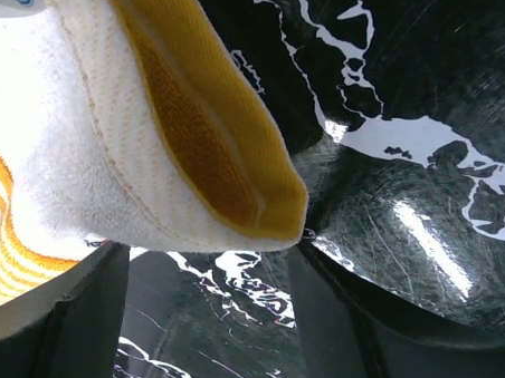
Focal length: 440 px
Seen from the wrist camera, the fluffy striped towel at [12, 138] is offset from the fingertips by 2.4 inches left.
To be level with the fluffy striped towel at [12, 138], the gripper must still advance 0.8 inches.
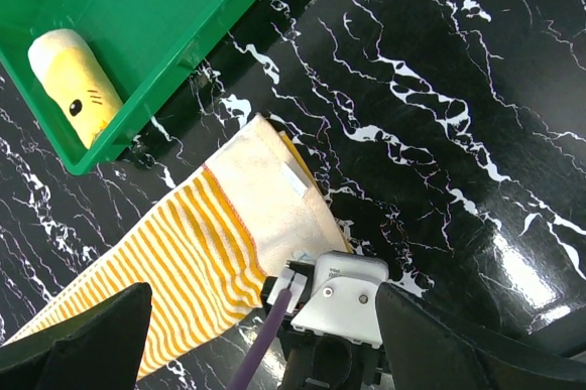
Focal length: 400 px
Seen from the wrist camera, the green tray at [149, 40] is offset from the fingertips by 5.2 inches left.
To be level with the green tray at [149, 40], the gripper must still advance 15.2 inches.
